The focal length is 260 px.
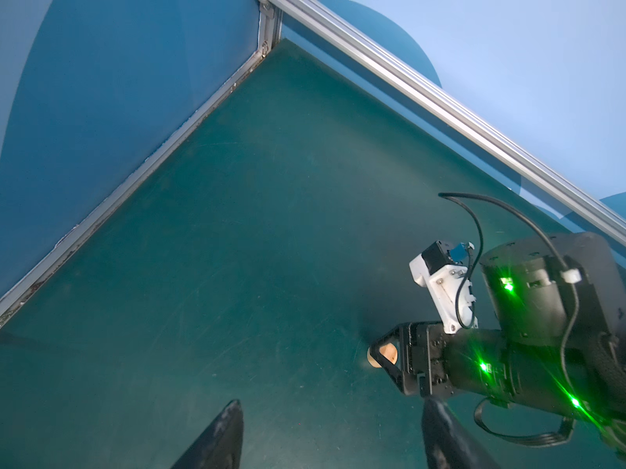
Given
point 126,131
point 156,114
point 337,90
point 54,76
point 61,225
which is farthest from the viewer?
point 337,90

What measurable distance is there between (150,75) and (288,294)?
31.3cm

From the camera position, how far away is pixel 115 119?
341mm

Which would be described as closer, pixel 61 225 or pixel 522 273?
pixel 522 273

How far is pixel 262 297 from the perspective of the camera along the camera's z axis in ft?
1.115

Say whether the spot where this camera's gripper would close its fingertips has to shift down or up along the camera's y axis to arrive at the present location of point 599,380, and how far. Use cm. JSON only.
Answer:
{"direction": "down", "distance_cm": 1.8}

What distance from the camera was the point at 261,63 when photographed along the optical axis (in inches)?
20.34

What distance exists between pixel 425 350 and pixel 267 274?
214 millimetres

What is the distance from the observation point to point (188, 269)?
33.3 cm

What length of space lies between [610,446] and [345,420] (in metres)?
0.241

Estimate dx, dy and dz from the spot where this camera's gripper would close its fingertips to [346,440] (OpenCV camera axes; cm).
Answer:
(3.3, 17.1, 20.4)

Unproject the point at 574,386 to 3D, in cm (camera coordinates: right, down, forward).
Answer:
(15.9, 8.6, 14.1)

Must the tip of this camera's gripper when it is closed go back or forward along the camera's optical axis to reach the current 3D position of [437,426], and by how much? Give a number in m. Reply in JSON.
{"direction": "back", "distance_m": 0.018}

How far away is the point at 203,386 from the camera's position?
0.285 metres

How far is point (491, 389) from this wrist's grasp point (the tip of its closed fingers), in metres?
0.170

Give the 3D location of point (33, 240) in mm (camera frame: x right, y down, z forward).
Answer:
(-295, 6, 304)

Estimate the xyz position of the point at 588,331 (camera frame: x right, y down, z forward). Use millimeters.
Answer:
(157, 51, 134)

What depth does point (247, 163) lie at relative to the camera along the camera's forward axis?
0.418m

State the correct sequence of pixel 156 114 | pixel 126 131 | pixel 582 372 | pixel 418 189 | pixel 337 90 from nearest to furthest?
1. pixel 582 372
2. pixel 126 131
3. pixel 156 114
4. pixel 418 189
5. pixel 337 90

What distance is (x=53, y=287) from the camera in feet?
0.964

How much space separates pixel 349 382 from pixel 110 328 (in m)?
0.276

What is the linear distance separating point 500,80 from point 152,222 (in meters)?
0.604

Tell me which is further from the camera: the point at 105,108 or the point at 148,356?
the point at 105,108

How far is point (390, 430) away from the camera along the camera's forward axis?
0.310 metres

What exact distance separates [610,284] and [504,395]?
0.318ft

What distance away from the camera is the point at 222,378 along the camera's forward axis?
0.292 metres

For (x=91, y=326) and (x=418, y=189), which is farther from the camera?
(x=418, y=189)
